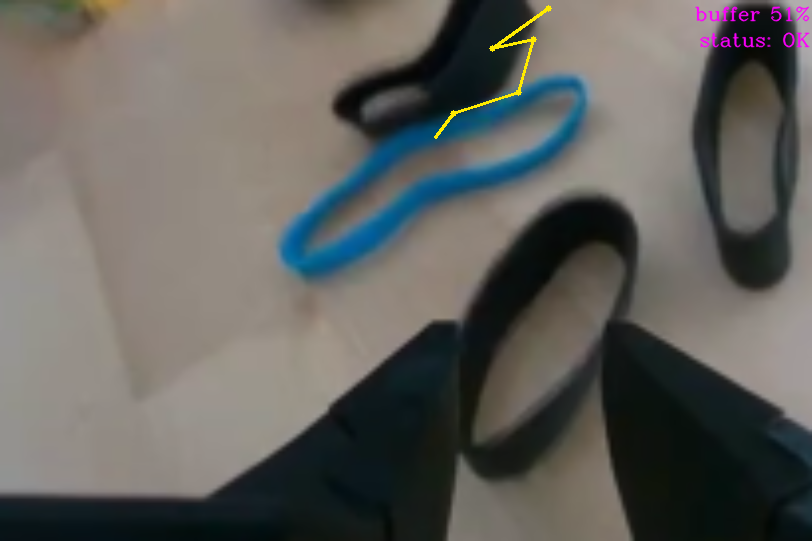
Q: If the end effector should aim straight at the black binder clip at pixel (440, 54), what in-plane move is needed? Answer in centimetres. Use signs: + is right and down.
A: (-1.5, -3.5)
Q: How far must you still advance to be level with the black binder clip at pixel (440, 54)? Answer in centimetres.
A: 8.2
